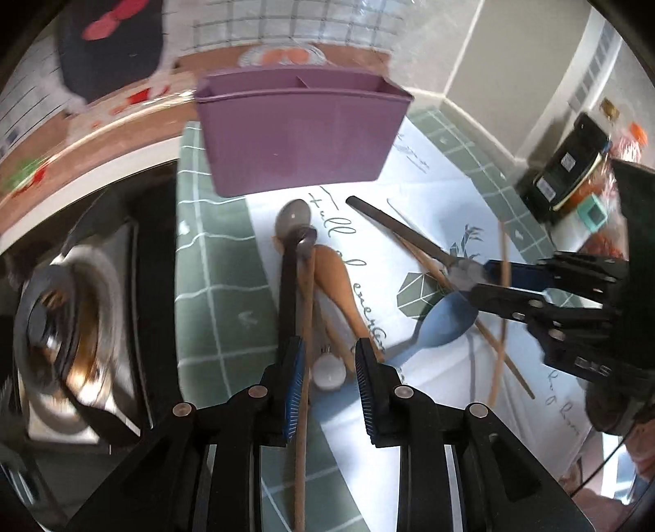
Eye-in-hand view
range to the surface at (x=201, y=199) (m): 0.20
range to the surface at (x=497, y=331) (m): 0.19
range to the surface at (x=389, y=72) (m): 0.30
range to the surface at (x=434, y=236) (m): 0.24
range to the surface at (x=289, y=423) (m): 0.07
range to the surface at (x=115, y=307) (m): 0.15
